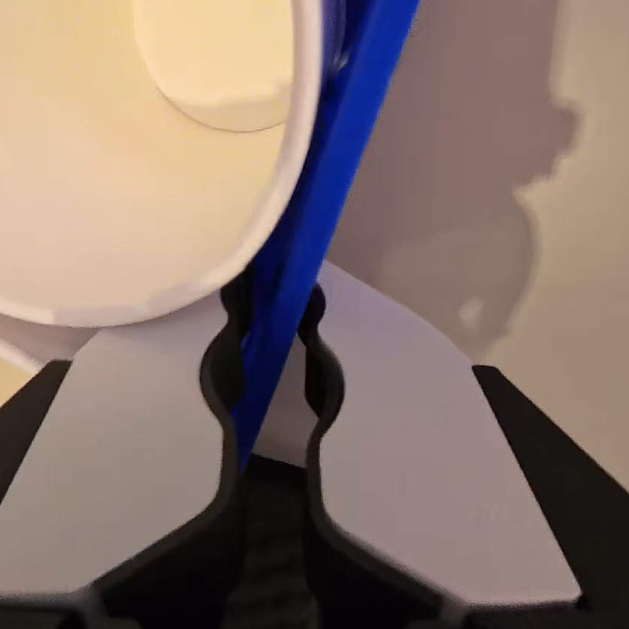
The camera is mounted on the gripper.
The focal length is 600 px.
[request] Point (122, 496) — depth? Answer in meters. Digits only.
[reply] 0.071
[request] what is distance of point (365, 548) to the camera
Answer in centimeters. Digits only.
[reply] 6.8
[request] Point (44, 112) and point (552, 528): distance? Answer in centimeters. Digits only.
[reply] 13.2
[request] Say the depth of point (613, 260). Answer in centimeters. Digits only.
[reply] 18.6
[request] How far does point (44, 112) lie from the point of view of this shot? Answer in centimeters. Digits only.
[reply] 13.6
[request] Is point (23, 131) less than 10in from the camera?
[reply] Yep.
